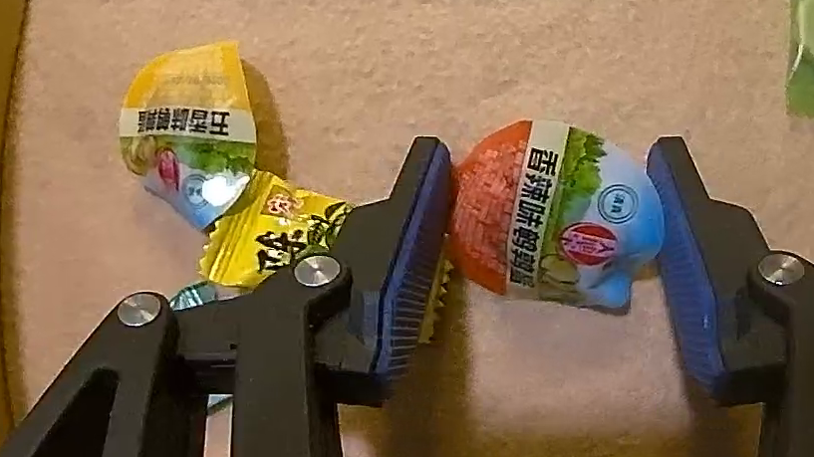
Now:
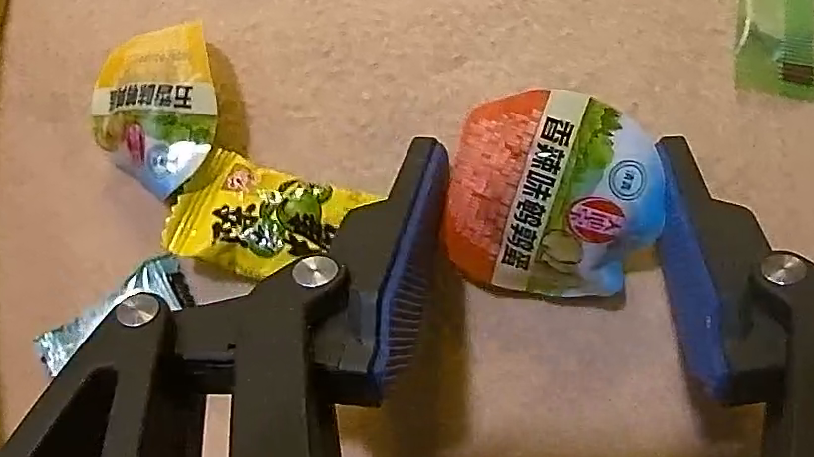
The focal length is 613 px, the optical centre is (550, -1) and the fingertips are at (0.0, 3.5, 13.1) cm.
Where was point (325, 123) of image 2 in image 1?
[368, 150]
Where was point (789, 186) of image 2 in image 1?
out of view
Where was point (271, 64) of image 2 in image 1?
[310, 83]
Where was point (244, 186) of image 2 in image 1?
[287, 211]
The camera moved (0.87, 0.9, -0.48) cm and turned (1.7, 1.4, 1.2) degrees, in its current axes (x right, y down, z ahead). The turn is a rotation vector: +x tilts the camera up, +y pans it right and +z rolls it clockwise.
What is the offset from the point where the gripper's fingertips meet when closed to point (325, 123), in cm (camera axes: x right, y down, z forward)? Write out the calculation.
In image 1: (368, 150)
Lens distortion: small
With the camera's turn undone = (368, 150) rotated by (-1.7, -1.4, -1.2) degrees = (354, 175)
Disparity in y = 175 − 123 = 52 px
Pixels from centre = 175 − (-1) = 176 px
Depth = (focal length × move down − pixels from centre × move ahead) ÷ disparity = (613 × 0.9 − 176 × (-0.48)) ÷ 52 = (551.7 − (-84.48)) ÷ 52 = 636.18 ÷ 52 = 12.2 cm
Right of the camera ≈ -4.8 cm
Down from the camera ≈ 2.6 cm
Offset = (right, down, depth) − fingertips = (-4.8, 2.6, 12.2) − (0.0, 3.5, 13.1) = (-4.8, -0.9, -0.9) cm
Is that point where the fingertips would close? maybe
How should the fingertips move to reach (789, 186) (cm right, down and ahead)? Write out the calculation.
In image 1: out of view, so can't triangulate
Depth ≈ 12.6 cm
Right of the camera ≈ 5.4 cm
Down from the camera ≈ 4.2 cm
Offset = (right, down, depth) − fingertips = (5.4, 4.2, 12.6) − (0.0, 3.5, 13.1) = (5.4, 0.7, -0.5) cm
Is that point where the fingertips would close? no
